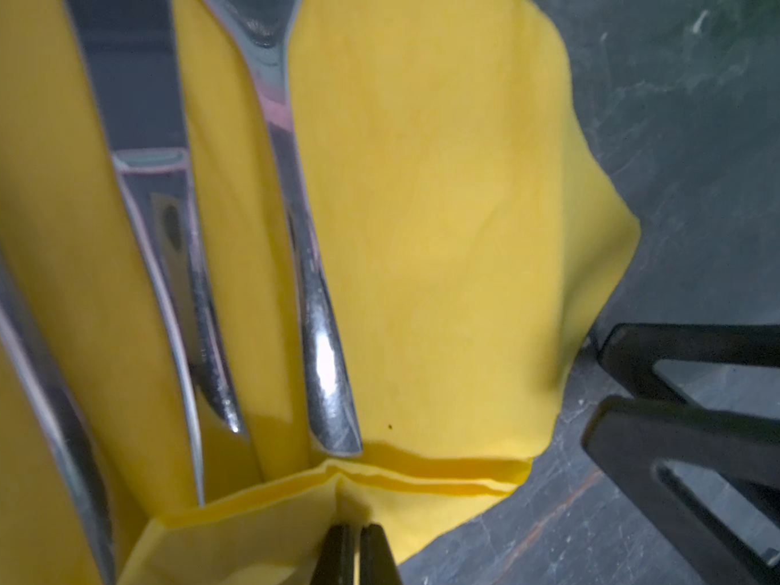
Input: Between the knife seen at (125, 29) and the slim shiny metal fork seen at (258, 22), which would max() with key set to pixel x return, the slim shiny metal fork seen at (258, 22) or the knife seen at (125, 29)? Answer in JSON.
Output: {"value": "the slim shiny metal fork"}
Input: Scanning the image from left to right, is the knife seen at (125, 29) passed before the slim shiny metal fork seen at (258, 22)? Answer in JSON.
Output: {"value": "yes"}
